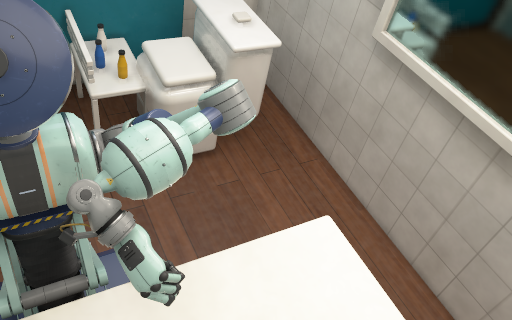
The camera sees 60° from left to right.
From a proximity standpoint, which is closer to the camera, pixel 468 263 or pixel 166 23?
pixel 468 263

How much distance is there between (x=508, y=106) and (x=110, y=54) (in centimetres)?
203.6

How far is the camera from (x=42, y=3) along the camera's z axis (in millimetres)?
2363

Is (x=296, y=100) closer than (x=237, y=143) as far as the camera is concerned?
No

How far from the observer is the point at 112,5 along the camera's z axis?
2.548 meters

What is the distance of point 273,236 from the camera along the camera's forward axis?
1.200 m

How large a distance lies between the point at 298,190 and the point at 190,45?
103.2cm

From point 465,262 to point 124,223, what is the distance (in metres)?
1.800

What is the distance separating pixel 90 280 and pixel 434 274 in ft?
5.587

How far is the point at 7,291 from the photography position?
107.9 cm

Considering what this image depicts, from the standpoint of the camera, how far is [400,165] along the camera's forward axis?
223.9cm

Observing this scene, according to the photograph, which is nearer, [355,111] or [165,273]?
[165,273]

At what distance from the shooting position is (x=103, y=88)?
2.315 meters

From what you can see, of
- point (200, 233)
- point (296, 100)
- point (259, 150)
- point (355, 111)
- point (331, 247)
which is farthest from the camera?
point (296, 100)

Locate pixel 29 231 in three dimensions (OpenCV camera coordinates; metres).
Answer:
(-0.545, 0.172, 1.059)

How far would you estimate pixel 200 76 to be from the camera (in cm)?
229.8

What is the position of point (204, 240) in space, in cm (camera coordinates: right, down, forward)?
(-26.0, 40.6, 222.1)

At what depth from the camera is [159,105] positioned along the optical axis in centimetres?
229.7

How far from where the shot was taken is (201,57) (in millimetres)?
2407

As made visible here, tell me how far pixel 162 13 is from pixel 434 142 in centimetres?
177.4

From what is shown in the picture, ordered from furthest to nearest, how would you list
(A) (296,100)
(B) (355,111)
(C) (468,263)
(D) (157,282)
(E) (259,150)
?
1. (A) (296,100)
2. (E) (259,150)
3. (B) (355,111)
4. (C) (468,263)
5. (D) (157,282)

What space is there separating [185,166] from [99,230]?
169mm

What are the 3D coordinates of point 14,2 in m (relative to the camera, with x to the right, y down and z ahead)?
(-0.428, -0.279, 0.779)
